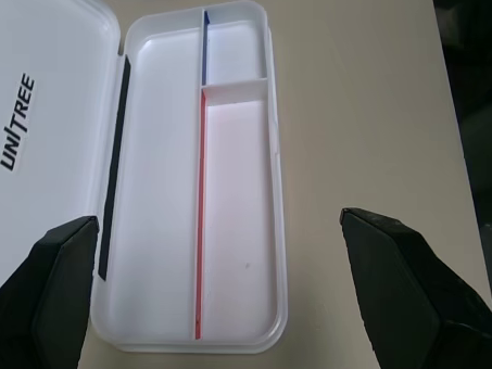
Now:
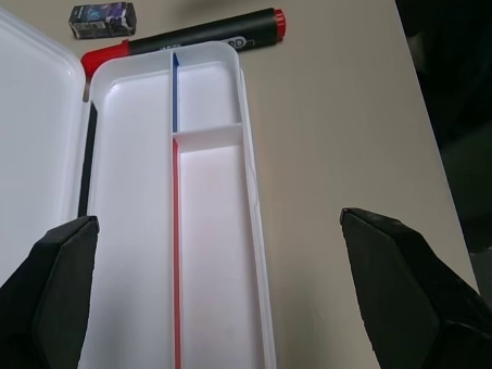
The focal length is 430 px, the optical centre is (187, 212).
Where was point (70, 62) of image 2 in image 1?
[106, 17]
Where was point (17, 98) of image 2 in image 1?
[58, 48]
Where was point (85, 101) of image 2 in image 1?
[120, 55]
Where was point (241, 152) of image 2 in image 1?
[265, 107]
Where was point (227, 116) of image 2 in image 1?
[253, 71]
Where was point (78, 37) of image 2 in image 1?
out of view
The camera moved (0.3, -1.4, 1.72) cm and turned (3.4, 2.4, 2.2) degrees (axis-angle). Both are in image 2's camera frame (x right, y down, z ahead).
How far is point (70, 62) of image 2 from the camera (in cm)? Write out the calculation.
Match in image 1: (106, 17)
Lens distortion: small
With the camera's turn undone = (106, 17) rotated by (-3.4, -2.4, -2.2) degrees = (83, 49)
Disparity in x = 83 - 70 = 13 px
Pixels from centre = 83 - 187 = -104 px
Depth = (focal length × move right - pixels from centre × move ahead) / disparity = (430 × 0.3 - (-104) × 1.72) / 13 = (129 - (-178.88)) / 13 = 307.88 / 13 = 23.7 cm
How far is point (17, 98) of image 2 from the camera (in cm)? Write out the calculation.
Match in image 1: (58, 48)
Lens distortion: small
With the camera's turn undone = (58, 48) rotated by (-3.4, -2.4, -2.2) degrees = (35, 80)
Disparity in x = 35 - 17 = 18 px
Pixels from centre = 35 - 187 = -152 px
Depth = (focal length × move right - pixels from centre × move ahead) / disparity = (430 × 0.3 - (-152) × 1.72) / 18 = (129 - (-261.44)) / 18 = 390.44 / 18 = 21.7 cm
